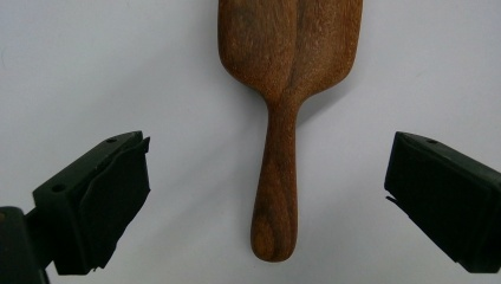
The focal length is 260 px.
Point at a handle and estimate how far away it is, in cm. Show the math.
Position in the image: (273, 228)
Opposite edges: (270, 261), (289, 105)
Apparent size = √((289 − 270)² + (261 − 105)²) = 157 px
Actual size ≈ 10.1 cm
Distance = focal length × actual size ÷ apparent size = 260 × 10.1 ÷ 157 = 16.7 cm
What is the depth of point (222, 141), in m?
0.182
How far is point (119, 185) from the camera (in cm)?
7.5
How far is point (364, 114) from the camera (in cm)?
18.3
